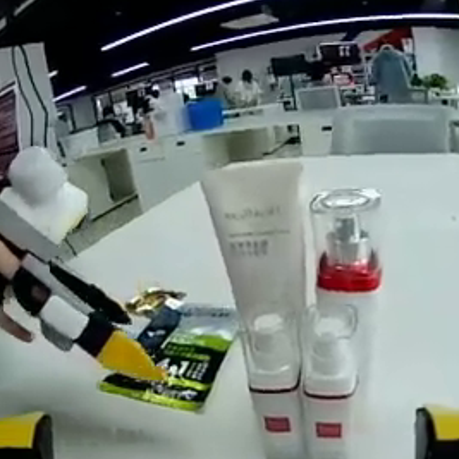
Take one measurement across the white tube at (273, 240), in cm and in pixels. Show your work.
True size: about 4.9 cm
Opposite edges: (221, 244), (303, 238)
Size in the image = sqrt((303 - 221)^2 + (244 - 238)^2) = 82 px
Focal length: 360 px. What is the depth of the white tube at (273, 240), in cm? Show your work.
Depth = focal length * true size / size in the image = 360 * 4.9 / 82 = 21.5 cm
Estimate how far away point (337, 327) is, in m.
0.165
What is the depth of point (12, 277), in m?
0.232
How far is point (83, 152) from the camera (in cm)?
322.8
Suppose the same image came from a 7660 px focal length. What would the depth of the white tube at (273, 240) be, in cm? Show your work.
Depth = focal length * true size / size in the image = 7660 * 4.9 / 82 = 457.7 cm
